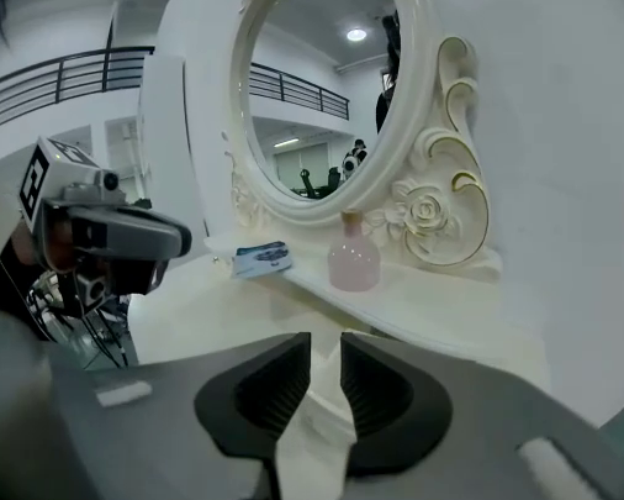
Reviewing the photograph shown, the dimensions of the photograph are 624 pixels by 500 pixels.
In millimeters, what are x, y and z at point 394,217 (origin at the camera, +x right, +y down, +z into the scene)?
(125, -49, 266)

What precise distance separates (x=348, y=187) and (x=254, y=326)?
0.301 metres

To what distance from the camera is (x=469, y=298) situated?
7.59 inches

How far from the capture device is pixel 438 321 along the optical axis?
0.175 meters

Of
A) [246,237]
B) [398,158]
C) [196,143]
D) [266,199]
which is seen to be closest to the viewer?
[398,158]

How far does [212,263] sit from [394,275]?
587 millimetres

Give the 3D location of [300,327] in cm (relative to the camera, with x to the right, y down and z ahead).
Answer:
(-2.2, 13.7, 31.7)

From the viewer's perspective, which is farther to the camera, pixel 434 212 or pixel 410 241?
pixel 410 241

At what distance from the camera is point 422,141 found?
0.632 feet

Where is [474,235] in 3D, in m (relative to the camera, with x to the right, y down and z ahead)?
(0.210, -0.017, 0.192)

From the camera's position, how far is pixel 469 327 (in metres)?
0.155

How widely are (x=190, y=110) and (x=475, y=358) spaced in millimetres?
1396

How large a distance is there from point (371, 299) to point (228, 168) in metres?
0.586

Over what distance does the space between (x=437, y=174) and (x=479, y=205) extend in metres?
0.067

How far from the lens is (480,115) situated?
13.9 cm

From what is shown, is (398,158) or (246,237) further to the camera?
(246,237)

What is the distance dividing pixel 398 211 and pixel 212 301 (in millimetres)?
441

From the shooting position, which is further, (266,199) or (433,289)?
(266,199)

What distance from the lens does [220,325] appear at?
1.128ft

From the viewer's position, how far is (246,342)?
0.300m

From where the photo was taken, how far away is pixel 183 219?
1.021 metres

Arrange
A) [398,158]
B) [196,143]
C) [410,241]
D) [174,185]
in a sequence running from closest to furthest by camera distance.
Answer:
[398,158] → [410,241] → [196,143] → [174,185]

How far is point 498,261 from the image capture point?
184 mm
